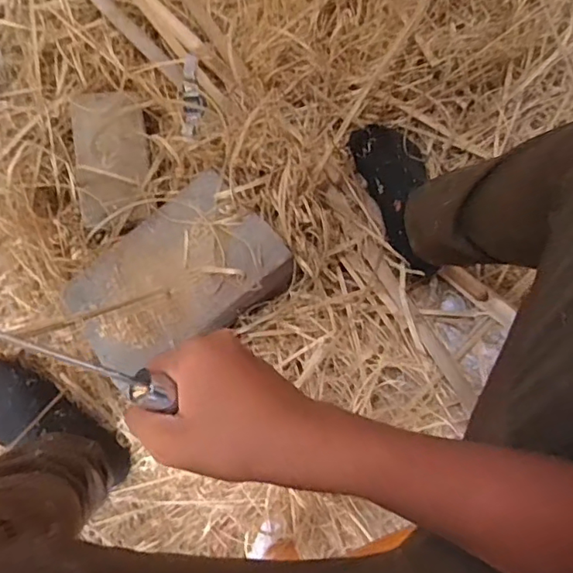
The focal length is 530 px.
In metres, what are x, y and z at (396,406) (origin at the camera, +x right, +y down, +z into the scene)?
(0.149, 0.163, 0.725)

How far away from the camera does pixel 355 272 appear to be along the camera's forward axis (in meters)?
0.747

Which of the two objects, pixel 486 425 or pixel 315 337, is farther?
pixel 315 337

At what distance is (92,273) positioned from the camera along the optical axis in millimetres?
723

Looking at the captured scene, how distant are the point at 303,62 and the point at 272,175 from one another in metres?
0.196

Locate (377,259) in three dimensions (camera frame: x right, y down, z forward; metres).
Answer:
(0.126, -0.037, 0.738)

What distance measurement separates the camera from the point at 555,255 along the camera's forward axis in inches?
15.18

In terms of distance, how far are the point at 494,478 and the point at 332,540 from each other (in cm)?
43.2

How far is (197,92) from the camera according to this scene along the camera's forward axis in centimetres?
78.1

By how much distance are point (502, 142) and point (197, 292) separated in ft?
1.611

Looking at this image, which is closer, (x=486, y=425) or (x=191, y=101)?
(x=486, y=425)

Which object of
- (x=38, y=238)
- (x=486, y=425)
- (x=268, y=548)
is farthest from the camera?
(x=38, y=238)

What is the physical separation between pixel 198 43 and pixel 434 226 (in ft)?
1.509

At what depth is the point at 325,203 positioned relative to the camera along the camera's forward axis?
2.406 feet

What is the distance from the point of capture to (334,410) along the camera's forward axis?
1.106ft

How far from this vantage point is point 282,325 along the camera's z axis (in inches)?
28.61

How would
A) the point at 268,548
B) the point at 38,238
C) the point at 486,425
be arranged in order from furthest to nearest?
the point at 38,238 > the point at 268,548 > the point at 486,425

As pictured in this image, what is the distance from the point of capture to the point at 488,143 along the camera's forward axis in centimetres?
78.4

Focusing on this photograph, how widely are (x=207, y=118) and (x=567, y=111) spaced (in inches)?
20.10

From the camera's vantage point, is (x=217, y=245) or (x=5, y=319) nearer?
(x=217, y=245)

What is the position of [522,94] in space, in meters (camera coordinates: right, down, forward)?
(0.337, -0.275, 0.764)

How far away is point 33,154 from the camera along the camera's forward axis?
804 millimetres

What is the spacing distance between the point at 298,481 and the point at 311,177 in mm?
469
